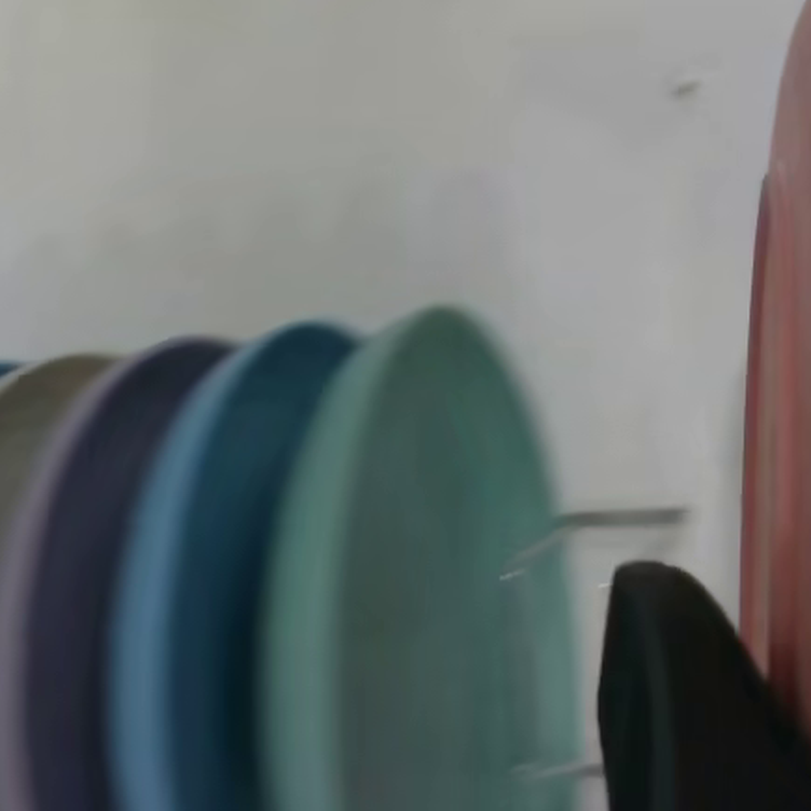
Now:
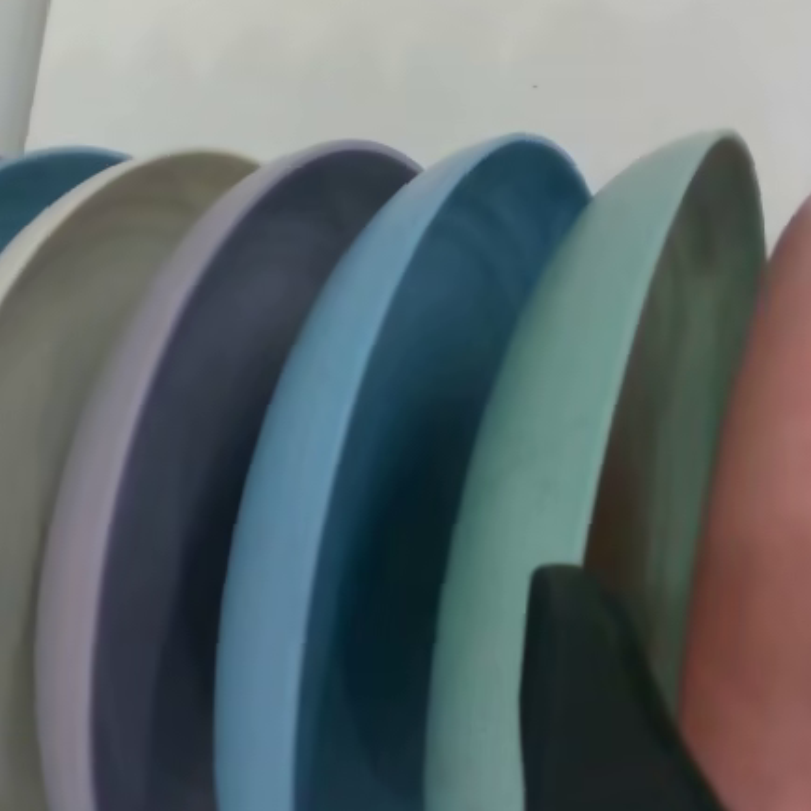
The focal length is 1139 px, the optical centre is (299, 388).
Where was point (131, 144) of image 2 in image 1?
[39, 312]
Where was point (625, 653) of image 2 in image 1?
on the gripper
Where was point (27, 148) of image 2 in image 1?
out of view
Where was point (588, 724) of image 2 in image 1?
on the gripper
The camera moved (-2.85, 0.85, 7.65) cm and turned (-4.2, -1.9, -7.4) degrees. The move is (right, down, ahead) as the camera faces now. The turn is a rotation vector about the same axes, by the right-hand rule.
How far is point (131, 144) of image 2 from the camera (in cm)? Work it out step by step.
Match in image 1: (39, 312)
Lens distortion: small
Without the rotation = (39, 312) rotated by (4.2, 1.9, 7.4) degrees = (94, 198)
Parallax in y = 198 - 144 = 54 px
Pixels from centre = 198 - 388 = -190 px
Depth = (focal length · move down - pixels from centre · move ahead) / parallax = (1139 · 0.85 - (-190) · 7.65) / 54 = (968.15 - (-1453.5)) / 54 = 2421.65 / 54 = 44.8 cm
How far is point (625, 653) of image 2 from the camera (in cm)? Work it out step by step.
Match in image 1: it moves with the camera, so can't triangulate
Depth ≈ 10.4 cm
